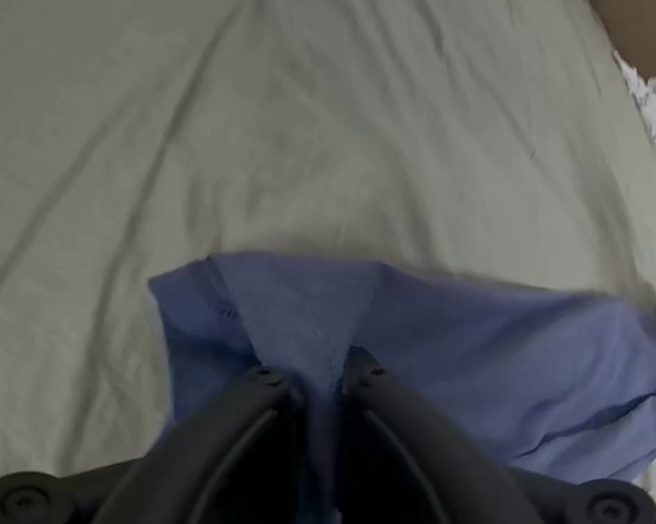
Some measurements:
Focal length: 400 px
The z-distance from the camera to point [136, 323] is 13.5 cm.
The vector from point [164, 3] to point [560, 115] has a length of 39.1 cm.
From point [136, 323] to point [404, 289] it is 12.1 cm.
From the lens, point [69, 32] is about 14.2 cm away.
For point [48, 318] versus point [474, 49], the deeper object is point [474, 49].
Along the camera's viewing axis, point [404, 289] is 19.2 cm out.
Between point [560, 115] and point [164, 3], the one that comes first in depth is point [164, 3].
